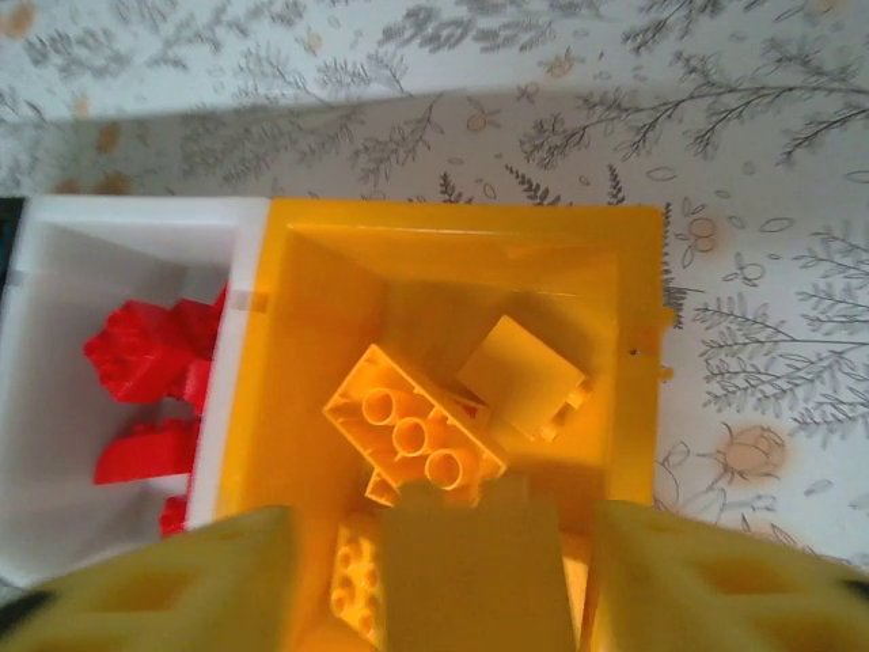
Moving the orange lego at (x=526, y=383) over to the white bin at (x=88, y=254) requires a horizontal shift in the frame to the left.
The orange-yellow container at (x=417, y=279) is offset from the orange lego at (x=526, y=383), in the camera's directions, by 0.041 metres left, 0.041 metres up and 0.025 metres forward.
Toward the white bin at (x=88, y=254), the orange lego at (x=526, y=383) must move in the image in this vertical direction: up.
